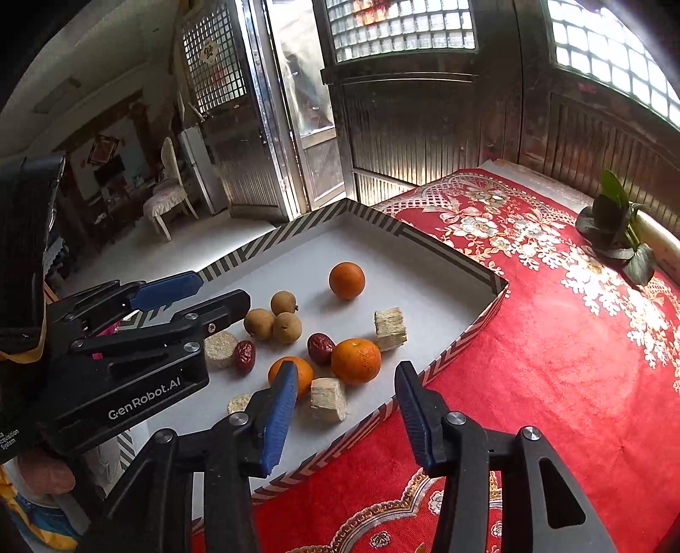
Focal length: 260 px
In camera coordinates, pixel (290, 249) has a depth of 311 millimeters.
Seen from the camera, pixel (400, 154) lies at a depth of 847 millimeters.
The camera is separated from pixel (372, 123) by 851 millimeters.
